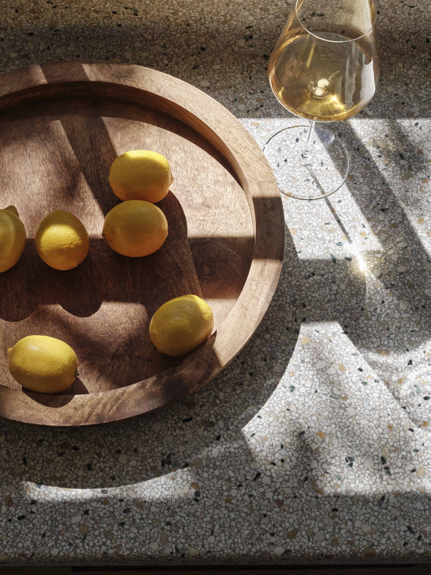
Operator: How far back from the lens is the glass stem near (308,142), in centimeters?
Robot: around 73.9 centimeters
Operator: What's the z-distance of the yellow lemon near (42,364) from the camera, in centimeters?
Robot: around 62.2 centimeters
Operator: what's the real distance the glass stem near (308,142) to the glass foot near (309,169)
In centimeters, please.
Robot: around 3.8 centimeters
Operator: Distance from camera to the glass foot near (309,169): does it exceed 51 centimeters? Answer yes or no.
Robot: yes
